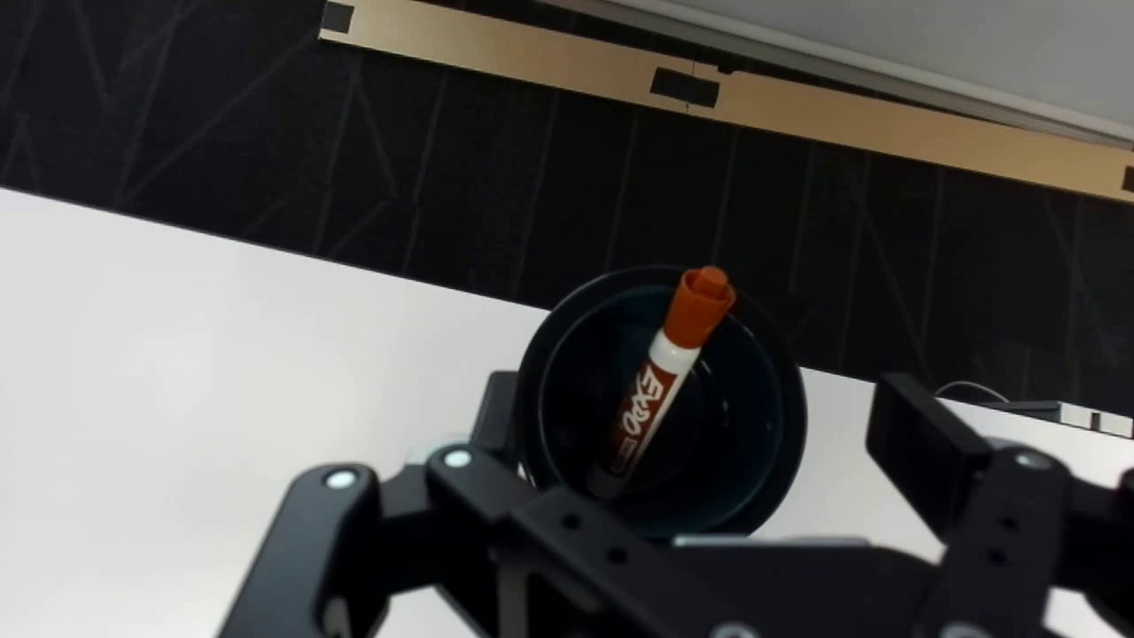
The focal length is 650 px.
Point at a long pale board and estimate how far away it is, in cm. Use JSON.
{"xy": [403, 27], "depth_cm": 112.3}
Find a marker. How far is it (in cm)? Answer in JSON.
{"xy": [702, 302], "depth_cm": 21.6}
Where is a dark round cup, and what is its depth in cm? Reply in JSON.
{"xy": [718, 466], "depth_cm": 27.2}
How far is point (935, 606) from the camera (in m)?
0.073
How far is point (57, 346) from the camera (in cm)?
28.6
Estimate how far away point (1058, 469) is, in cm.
11.3
